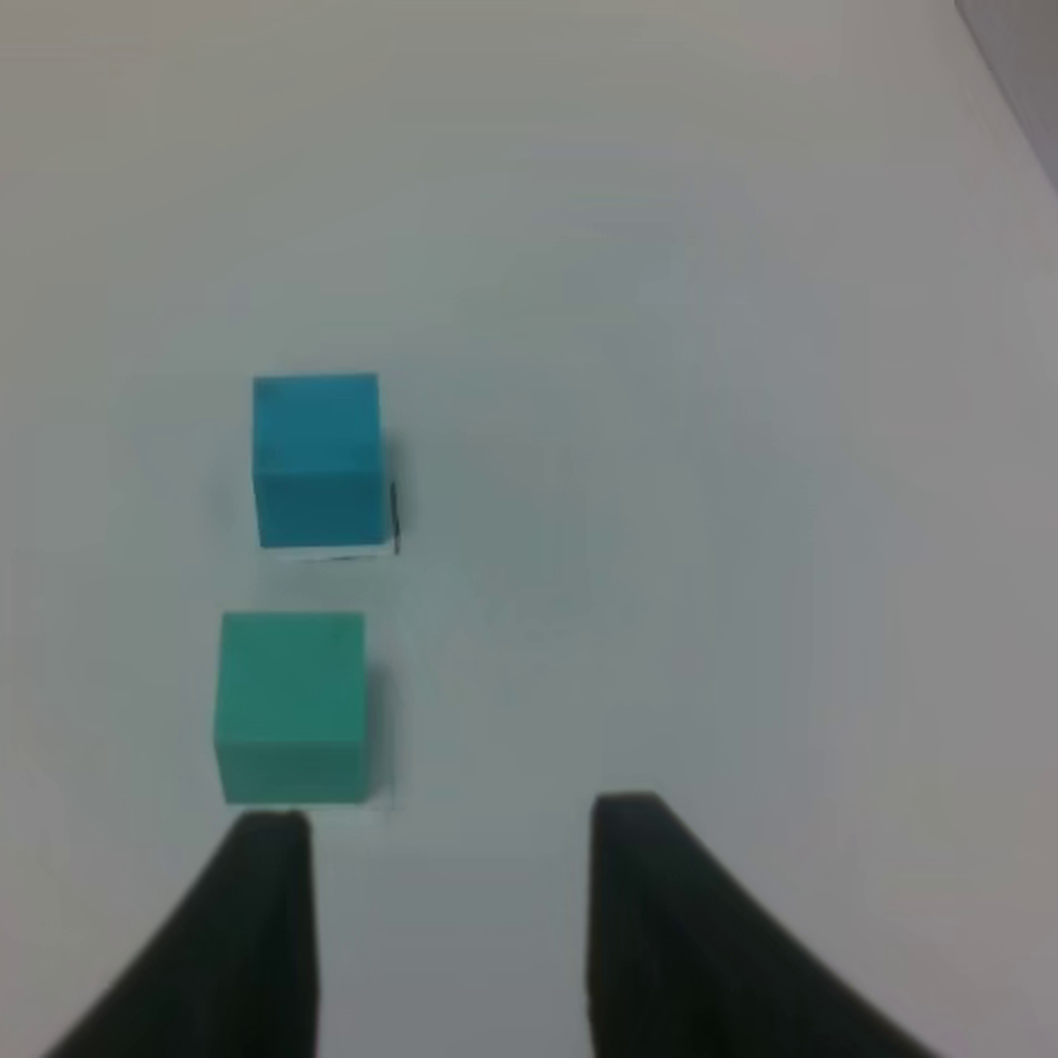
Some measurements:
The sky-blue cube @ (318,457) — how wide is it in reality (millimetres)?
41
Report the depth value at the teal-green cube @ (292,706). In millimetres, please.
361
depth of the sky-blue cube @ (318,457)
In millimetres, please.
410
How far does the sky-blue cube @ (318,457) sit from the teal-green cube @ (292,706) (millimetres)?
86
